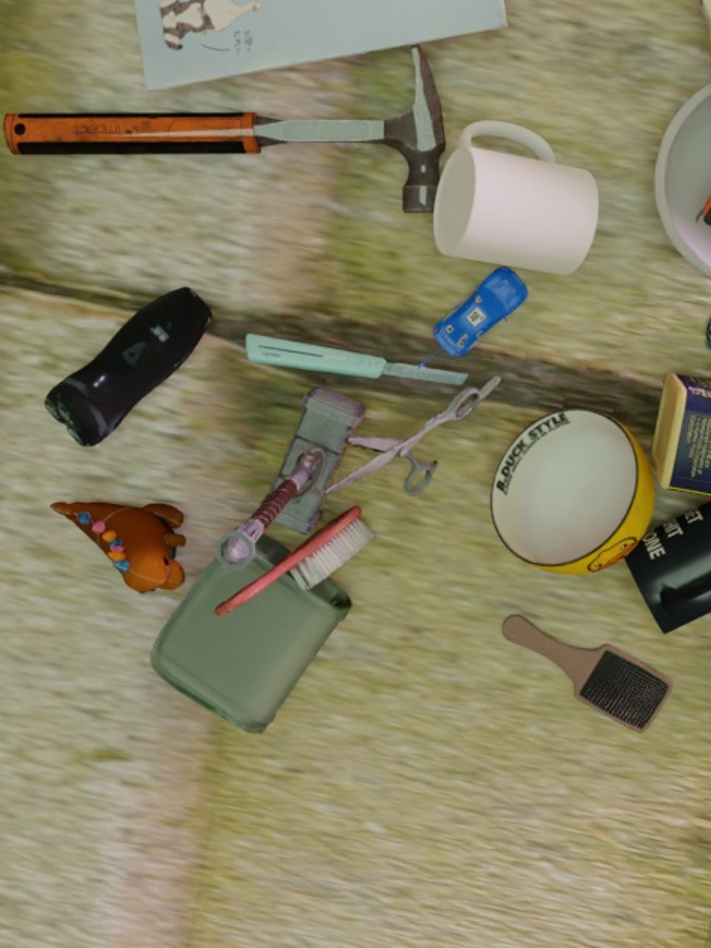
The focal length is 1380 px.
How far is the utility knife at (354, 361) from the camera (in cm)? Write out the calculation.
Opposite edges: (245, 345), (462, 384)
Real span across the line of sight ≈ 16.1 cm
Span in pixels = sqrt((462 - 245)^2 + (384 - 345)^2) = 220 px
Depth = focal length * real span / span in pixels = 1380 * 16.1 / 220 = 101.0 cm
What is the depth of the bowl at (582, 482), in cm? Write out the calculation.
Opposite edges: (489, 492), (655, 492)
Real span across the line of sight ≈ 11.8 cm
Span in pixels = 655 - 489 = 166 px
Depth = focal length * real span / span in pixels = 1380 * 11.8 / 166 = 98.1 cm
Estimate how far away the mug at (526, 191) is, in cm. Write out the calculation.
Opposite edges: (434, 197), (598, 197)
Real span across the line of sight ≈ 11.3 cm
Span in pixels = 598 - 434 = 164 px
Depth = focal length * real span / span in pixels = 1380 * 11.3 / 164 = 95.1 cm
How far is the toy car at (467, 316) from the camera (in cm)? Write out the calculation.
Opposite edges: (419, 365), (518, 276)
Real span across the line of sight ≈ 9.4 cm
Span in pixels = sqrt((518 - 419)^2 + (365 - 276)^2) = 133 px
Depth = focal length * real span / span in pixels = 1380 * 9.4 / 133 = 97.5 cm
